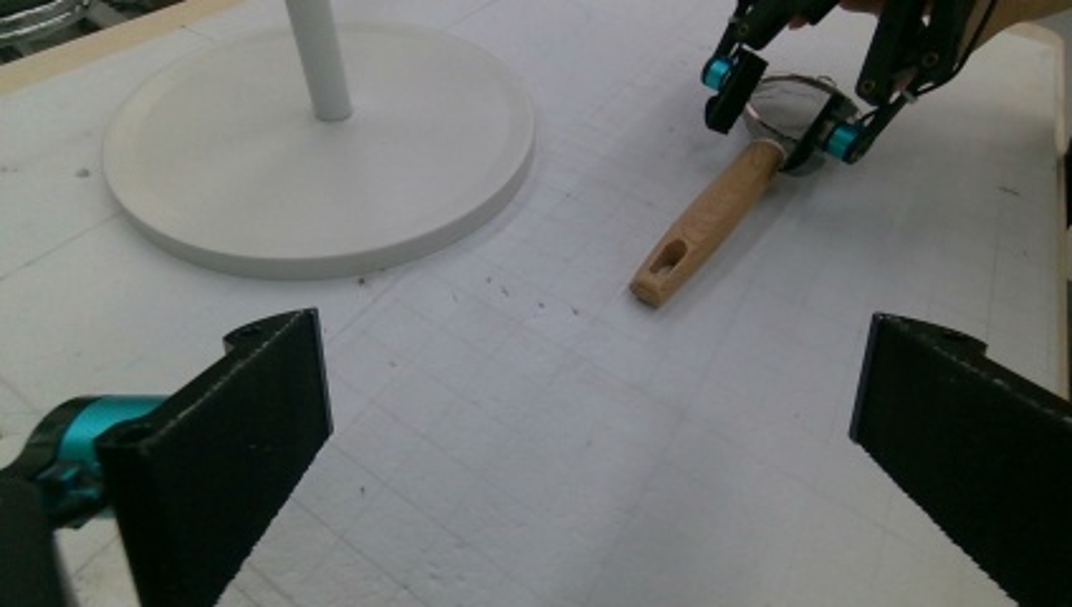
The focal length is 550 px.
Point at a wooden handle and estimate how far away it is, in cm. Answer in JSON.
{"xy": [716, 211], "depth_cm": 24.8}
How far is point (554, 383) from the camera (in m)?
0.21
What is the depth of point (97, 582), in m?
0.15
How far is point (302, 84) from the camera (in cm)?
30.2
